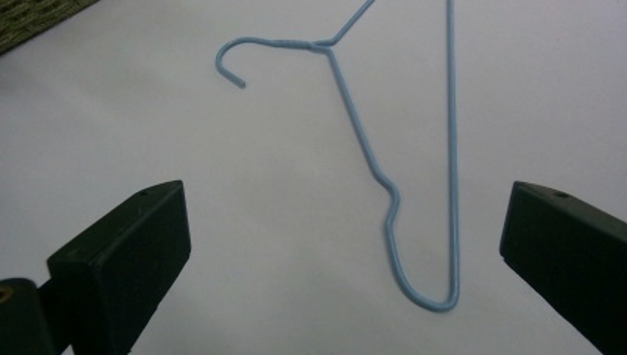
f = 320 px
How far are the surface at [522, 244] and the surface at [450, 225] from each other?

11.3 cm

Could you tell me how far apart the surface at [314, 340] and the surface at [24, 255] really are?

20.0 cm

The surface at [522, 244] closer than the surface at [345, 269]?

yep

